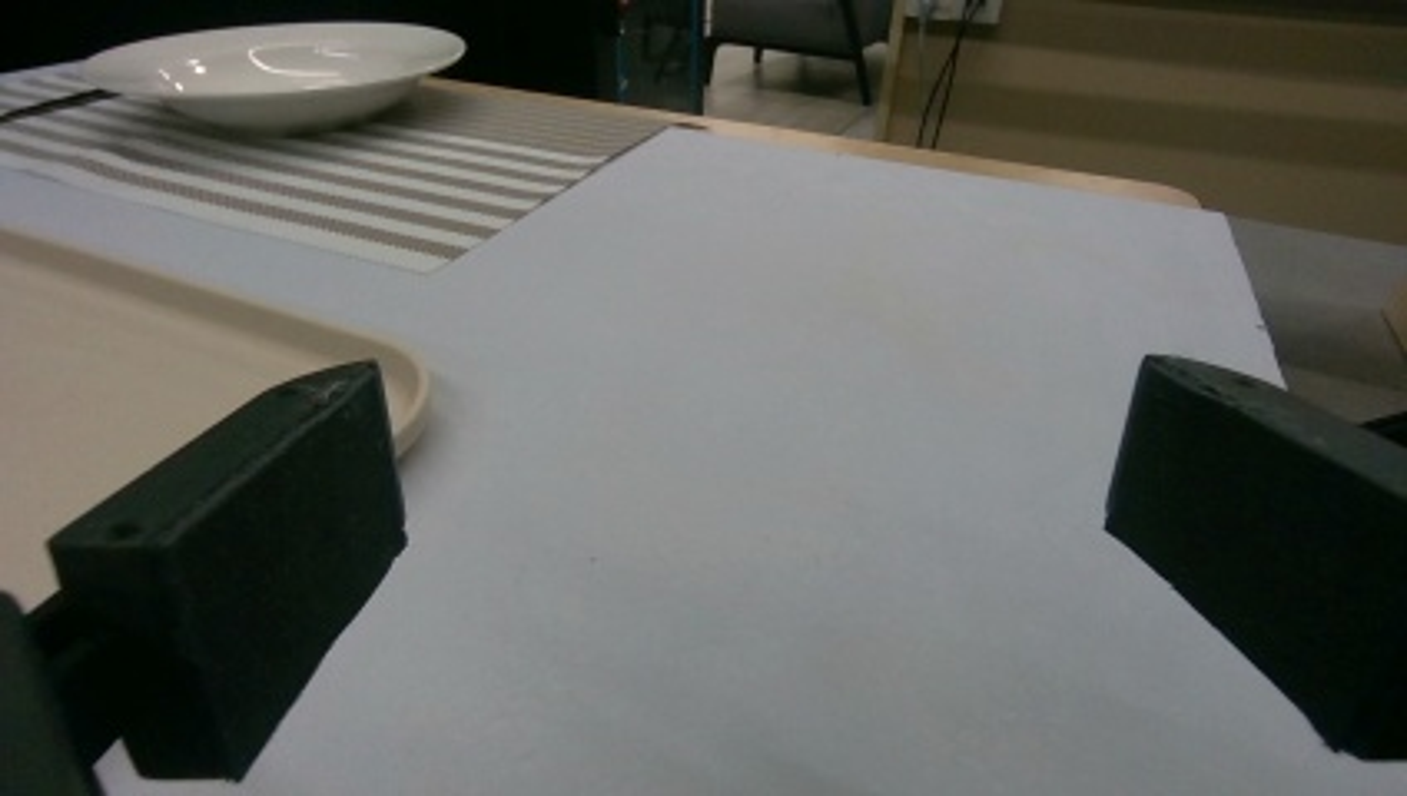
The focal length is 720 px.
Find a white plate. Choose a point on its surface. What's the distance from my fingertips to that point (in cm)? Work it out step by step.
Where the fingertips would meet: pixel (759, 439), depth ≈ 11.2 cm
White plate: pixel (330, 91), depth ≈ 38.4 cm
Ahead = object depth - fingertip depth = 38.4 - 11.2 = 27.2 cm
Right of the fingertips ≈ -20.8 cm
Down from the fingertips ≈ -17.1 cm
Straight-line distance = √(ahead² + right² + down²) = √(27.2² + (-20.8)² + (-17.1)²) = 38.3 cm
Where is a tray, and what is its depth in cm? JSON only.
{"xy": [137, 353], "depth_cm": 22.9}
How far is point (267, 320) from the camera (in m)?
0.23
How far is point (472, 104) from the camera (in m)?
0.48
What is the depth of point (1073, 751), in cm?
13.3
